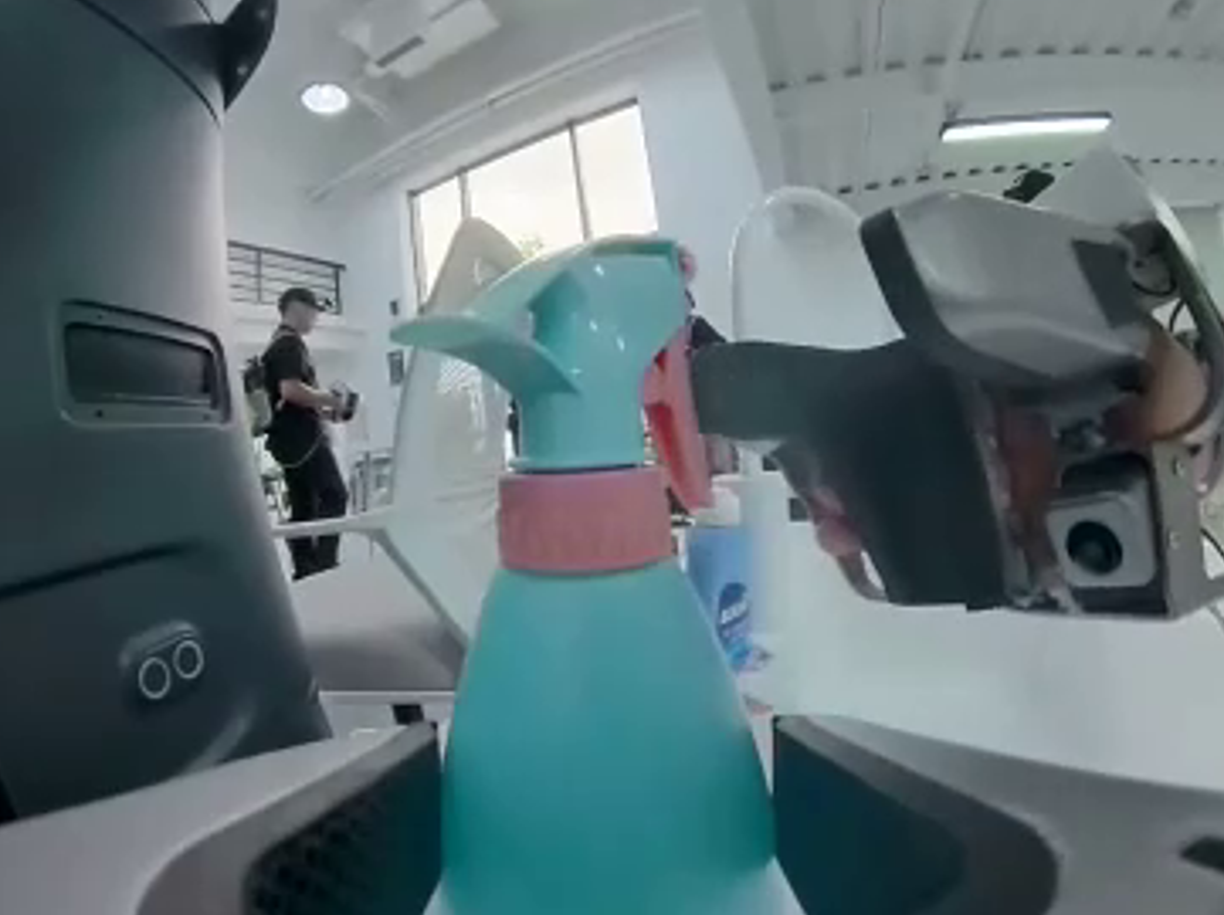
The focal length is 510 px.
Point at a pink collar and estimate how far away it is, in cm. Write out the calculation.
Pixel: (584, 520)
Edge pixels: (501, 528), (666, 516)
Apparent size = √((666 − 501)² + (528 − 516)²) = 165 px
True size ≈ 3.3 cm
Distance = focal length × true size / apparent size = 510 × 3.3 / 165 = 10.2 cm
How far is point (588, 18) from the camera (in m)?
3.928
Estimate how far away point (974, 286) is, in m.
0.067
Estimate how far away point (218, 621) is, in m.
0.254
